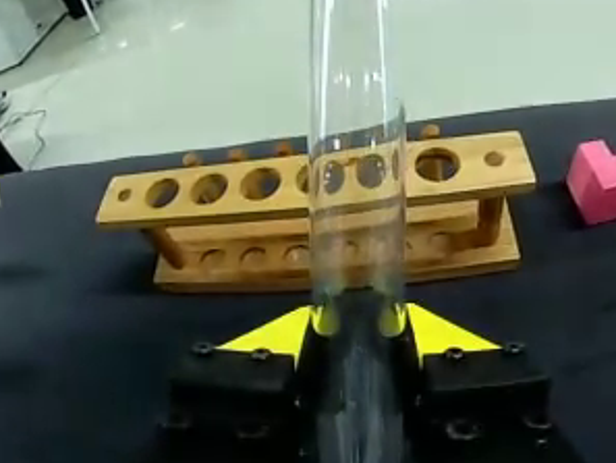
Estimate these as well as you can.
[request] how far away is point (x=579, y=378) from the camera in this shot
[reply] 19.8 centimeters
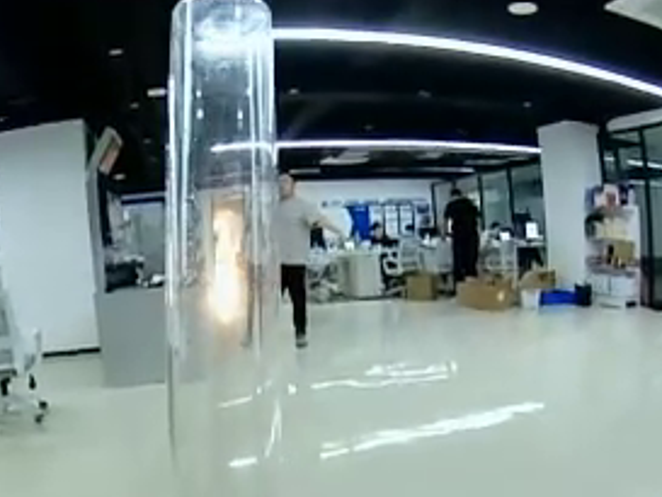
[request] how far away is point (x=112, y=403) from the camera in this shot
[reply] 310.8 centimeters
